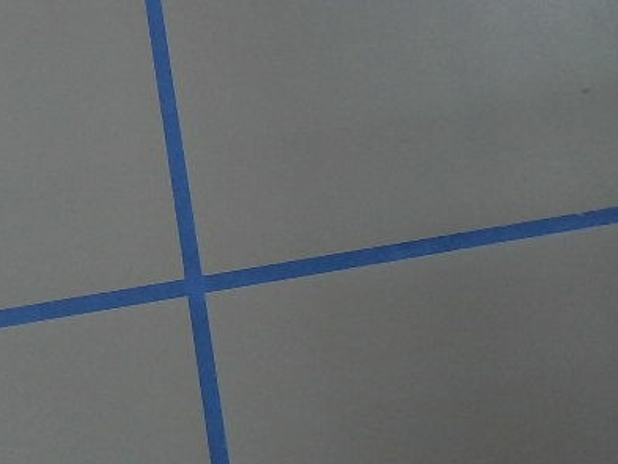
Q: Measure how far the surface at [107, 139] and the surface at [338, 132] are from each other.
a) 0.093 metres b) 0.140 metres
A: b
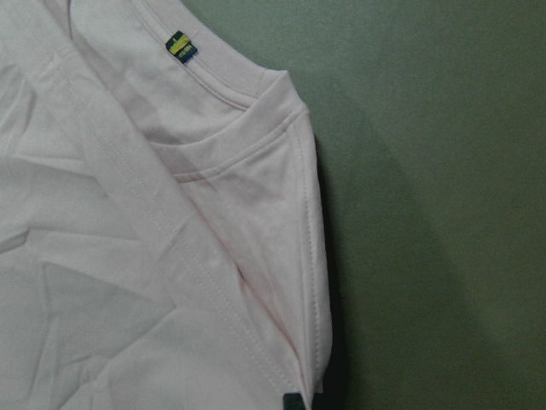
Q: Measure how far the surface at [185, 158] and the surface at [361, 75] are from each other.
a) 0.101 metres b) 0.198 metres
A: a
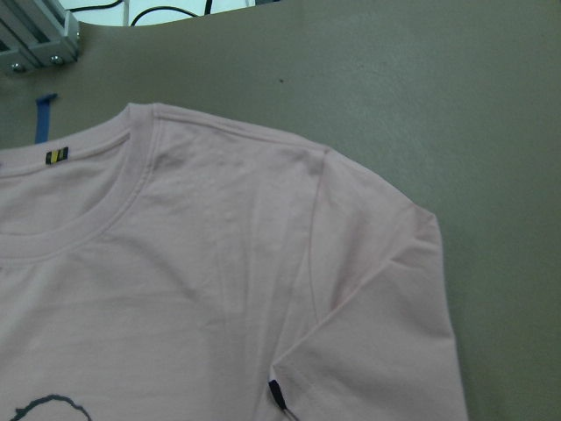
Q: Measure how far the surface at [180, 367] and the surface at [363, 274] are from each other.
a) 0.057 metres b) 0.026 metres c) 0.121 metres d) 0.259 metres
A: c
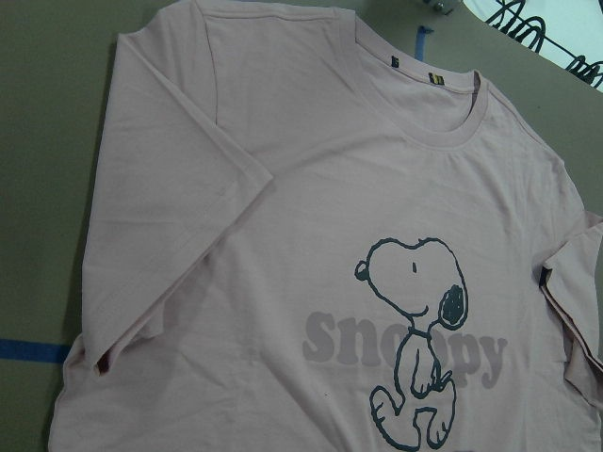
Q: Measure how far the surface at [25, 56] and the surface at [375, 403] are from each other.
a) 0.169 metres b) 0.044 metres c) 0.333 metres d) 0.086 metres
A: c
